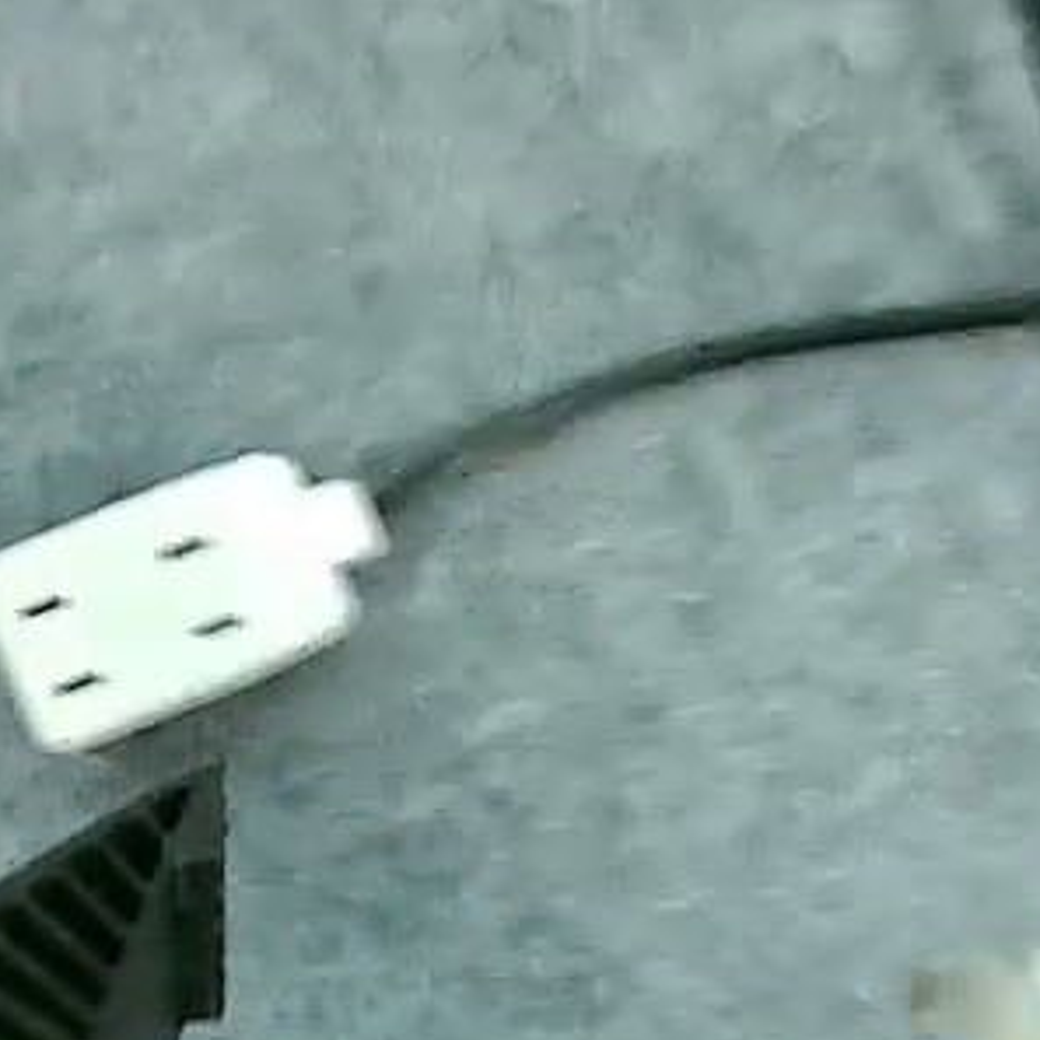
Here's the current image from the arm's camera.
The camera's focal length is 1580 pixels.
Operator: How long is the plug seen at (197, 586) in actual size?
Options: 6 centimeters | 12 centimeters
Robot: 6 centimeters
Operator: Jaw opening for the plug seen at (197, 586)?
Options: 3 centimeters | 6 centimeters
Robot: 3 centimeters
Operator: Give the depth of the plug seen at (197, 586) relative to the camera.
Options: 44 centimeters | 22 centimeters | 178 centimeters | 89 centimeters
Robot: 22 centimeters
